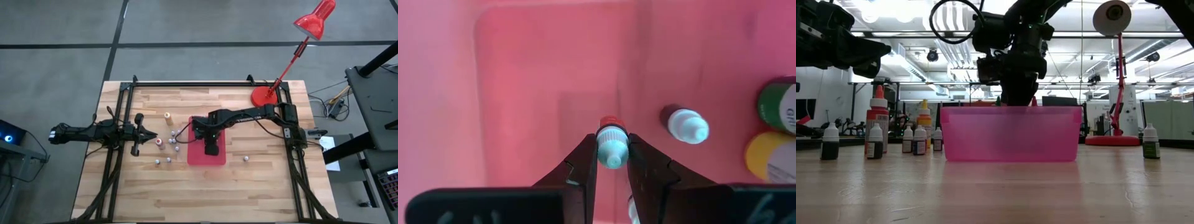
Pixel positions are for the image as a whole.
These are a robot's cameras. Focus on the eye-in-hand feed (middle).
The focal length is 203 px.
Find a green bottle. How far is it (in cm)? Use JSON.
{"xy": [777, 106], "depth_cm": 11.4}
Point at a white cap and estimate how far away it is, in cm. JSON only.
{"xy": [611, 149], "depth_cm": 9.1}
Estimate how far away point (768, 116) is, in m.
0.122
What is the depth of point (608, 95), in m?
0.147
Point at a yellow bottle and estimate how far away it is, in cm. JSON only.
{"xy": [768, 155], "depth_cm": 12.0}
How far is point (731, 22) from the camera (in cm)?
13.0
